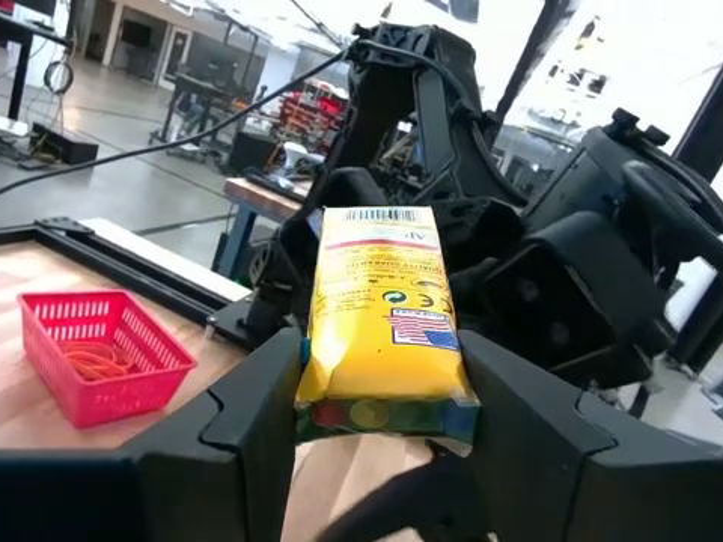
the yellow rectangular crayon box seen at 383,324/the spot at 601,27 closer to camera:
The yellow rectangular crayon box seen at 383,324
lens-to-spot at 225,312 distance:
65.4 cm
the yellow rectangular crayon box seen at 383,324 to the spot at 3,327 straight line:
53.1 cm
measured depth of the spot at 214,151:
518.5 cm
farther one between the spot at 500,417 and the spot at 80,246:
The spot at 80,246
